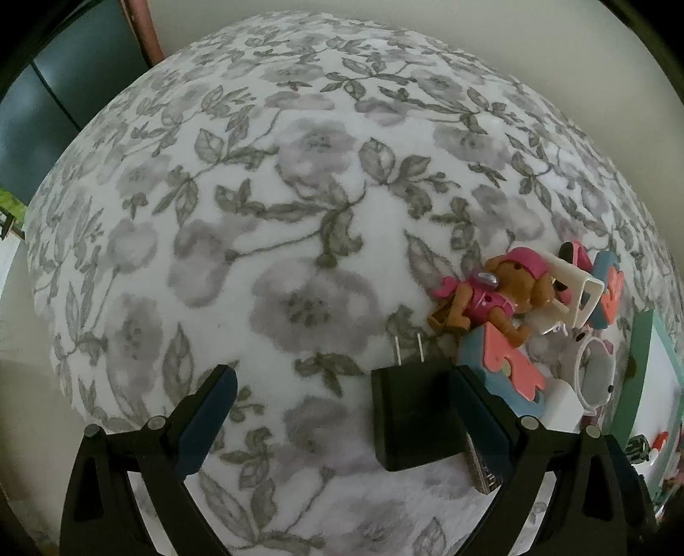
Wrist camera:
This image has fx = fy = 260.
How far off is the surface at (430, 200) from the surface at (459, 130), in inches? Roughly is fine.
3
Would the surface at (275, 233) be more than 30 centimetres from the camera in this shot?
No
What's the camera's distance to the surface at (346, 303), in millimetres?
152
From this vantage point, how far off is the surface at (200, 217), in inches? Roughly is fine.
7
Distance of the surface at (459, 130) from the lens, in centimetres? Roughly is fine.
18
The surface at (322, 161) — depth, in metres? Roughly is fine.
0.18
